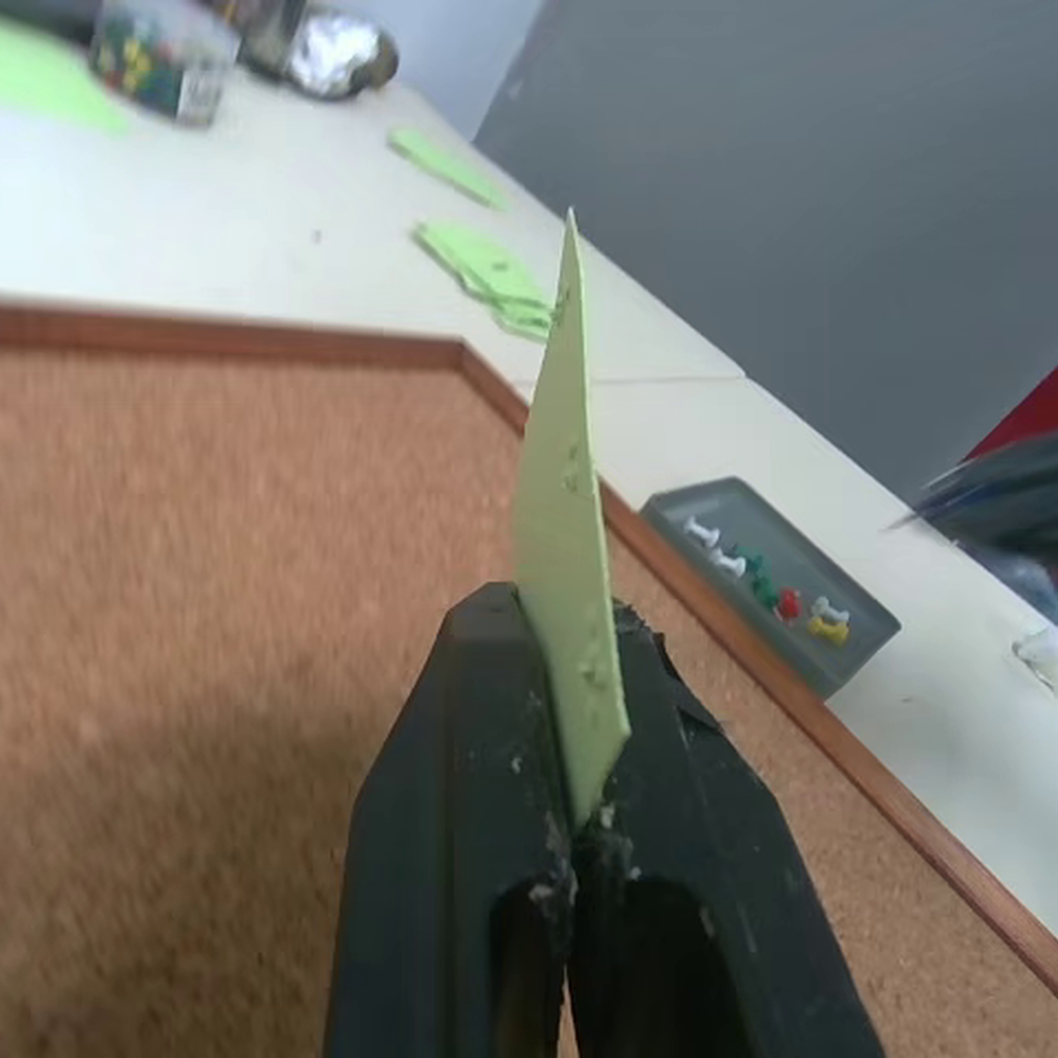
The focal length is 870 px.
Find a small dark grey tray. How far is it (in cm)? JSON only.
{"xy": [726, 505], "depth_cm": 36.1}
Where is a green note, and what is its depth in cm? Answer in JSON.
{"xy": [49, 67], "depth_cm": 36.8}
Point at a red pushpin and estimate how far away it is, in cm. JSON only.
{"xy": [794, 607], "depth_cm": 31.6}
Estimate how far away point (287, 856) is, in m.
0.130
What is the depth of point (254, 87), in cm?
50.8
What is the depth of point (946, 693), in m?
0.348
